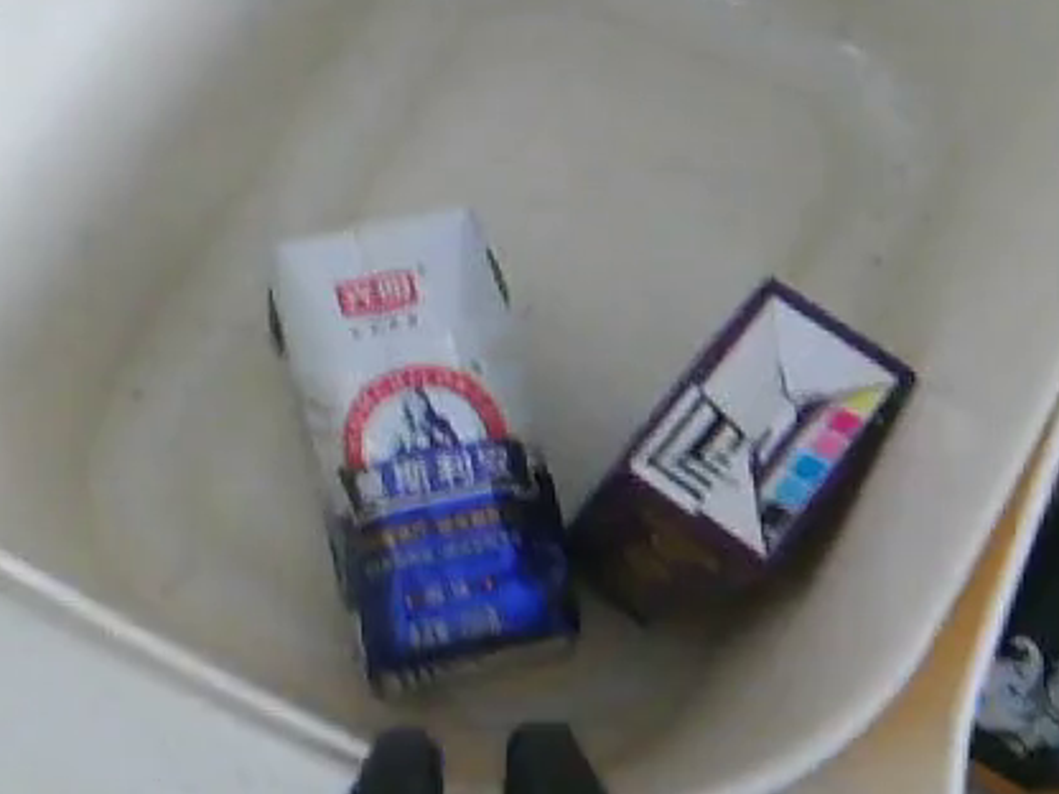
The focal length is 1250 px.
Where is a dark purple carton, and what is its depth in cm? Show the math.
Pixel: (744, 469)
Endpoints: (657, 406), (825, 534)
Apparent size = sqrt((825 - 657)^2 + (534 - 406)^2) = 211 px
Actual size ≈ 3.9 cm
Depth = focal length * actual size / apparent size = 1250 * 3.9 / 211 = 23.1 cm
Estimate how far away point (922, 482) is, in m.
0.189
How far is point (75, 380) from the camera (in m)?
0.291
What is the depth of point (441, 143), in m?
0.328
